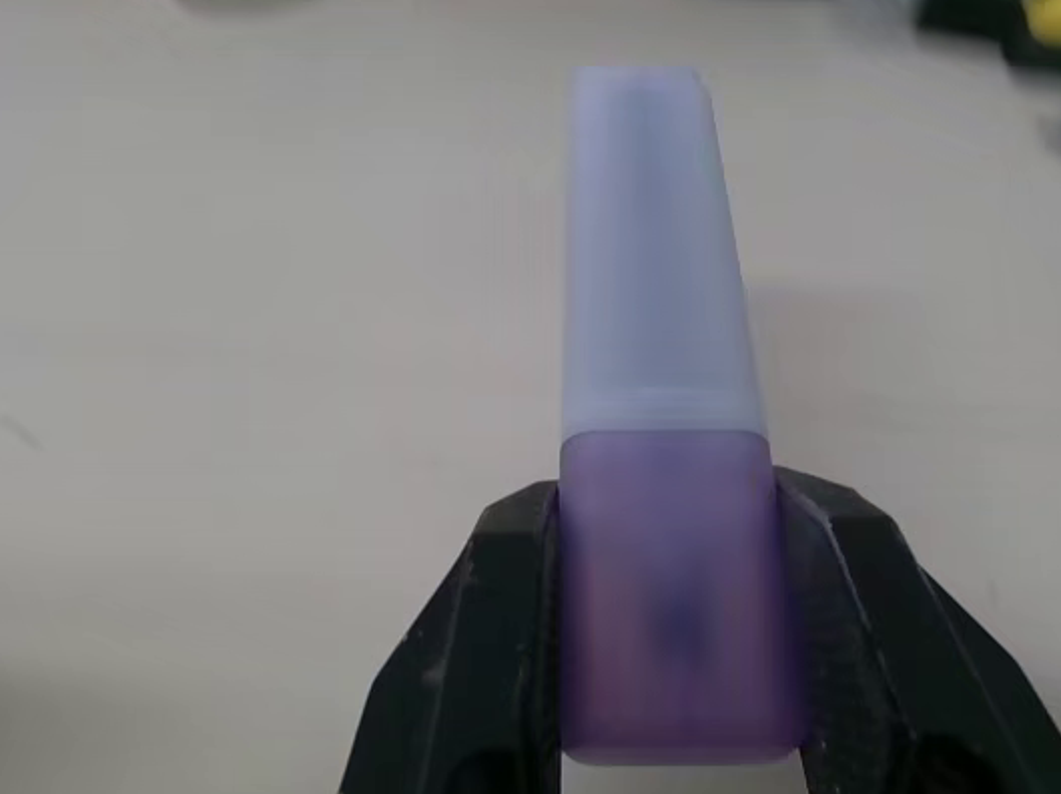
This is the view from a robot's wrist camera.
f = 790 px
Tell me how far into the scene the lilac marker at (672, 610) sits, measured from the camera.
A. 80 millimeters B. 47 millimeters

A

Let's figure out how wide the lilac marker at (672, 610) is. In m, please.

0.023 meters

